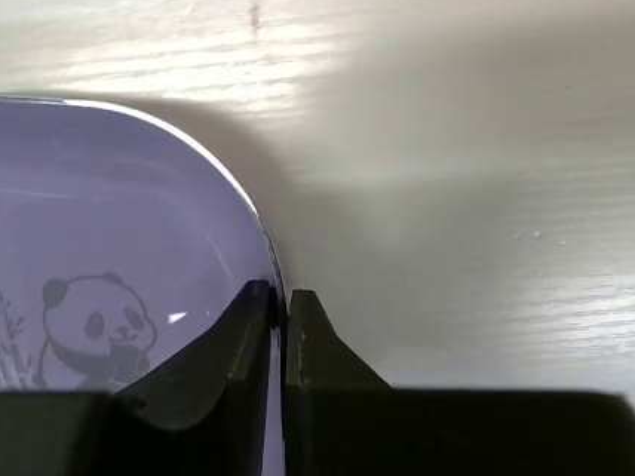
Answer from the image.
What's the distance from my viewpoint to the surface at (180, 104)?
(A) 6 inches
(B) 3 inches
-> (A) 6 inches
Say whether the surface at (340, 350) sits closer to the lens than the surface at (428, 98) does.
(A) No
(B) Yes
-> (B) Yes
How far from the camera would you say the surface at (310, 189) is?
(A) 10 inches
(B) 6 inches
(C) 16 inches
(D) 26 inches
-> (B) 6 inches
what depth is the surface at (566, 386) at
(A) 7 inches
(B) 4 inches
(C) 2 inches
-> (A) 7 inches
